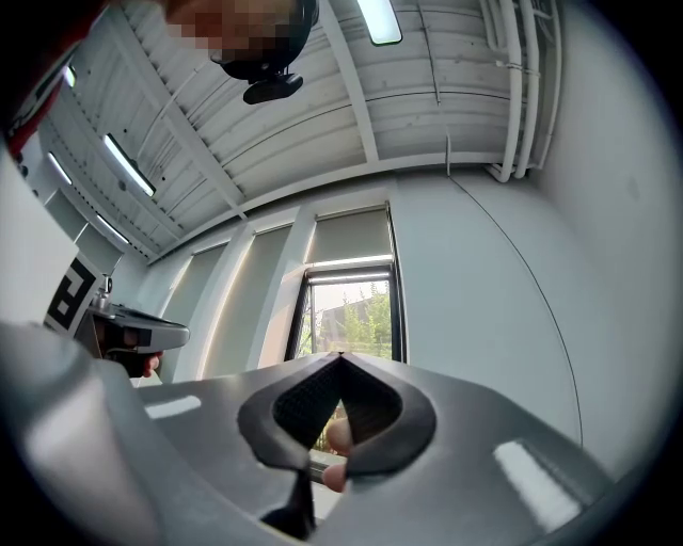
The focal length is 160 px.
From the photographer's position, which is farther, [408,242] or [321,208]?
[321,208]

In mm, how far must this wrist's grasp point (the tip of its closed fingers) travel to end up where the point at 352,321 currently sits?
1193

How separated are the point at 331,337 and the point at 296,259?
0.685 m

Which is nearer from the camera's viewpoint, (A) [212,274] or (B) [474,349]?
(B) [474,349]

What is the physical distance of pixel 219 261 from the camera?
5.172ft

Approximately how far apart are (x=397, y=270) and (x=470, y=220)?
0.595 metres

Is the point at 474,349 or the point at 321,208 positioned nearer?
the point at 474,349

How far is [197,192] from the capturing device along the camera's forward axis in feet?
5.595

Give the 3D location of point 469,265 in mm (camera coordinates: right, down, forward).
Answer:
(666, -49, 712)

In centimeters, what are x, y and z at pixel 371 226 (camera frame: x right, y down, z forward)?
(27.2, -41.8, 136.5)

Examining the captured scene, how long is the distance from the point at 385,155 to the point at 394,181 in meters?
0.270

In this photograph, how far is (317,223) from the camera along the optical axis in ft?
5.346

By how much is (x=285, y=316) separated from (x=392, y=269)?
814 millimetres

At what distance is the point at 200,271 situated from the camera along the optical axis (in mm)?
2052

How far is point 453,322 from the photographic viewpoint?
0.601 m

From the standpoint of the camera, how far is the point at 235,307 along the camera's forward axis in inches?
53.36

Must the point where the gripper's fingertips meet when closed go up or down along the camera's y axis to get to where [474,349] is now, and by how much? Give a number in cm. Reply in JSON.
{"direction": "down", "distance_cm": 25.3}

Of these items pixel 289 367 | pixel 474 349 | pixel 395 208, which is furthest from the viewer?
pixel 395 208

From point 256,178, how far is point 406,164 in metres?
1.605

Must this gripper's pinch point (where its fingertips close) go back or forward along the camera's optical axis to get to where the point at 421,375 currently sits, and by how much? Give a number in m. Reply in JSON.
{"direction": "back", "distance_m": 0.033}

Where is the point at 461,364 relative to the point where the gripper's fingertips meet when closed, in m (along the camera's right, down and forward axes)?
(0.484, 0.303, 0.397)

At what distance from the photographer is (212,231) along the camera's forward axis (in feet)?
7.136

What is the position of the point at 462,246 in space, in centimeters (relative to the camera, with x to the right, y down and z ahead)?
(68.3, -15.4, 77.6)

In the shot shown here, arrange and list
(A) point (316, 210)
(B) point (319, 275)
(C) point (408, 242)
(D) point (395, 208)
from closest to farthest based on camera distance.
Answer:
(C) point (408, 242), (D) point (395, 208), (B) point (319, 275), (A) point (316, 210)

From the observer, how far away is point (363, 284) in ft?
4.322

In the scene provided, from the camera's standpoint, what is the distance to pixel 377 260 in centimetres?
119.4

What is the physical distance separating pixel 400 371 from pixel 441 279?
788 millimetres
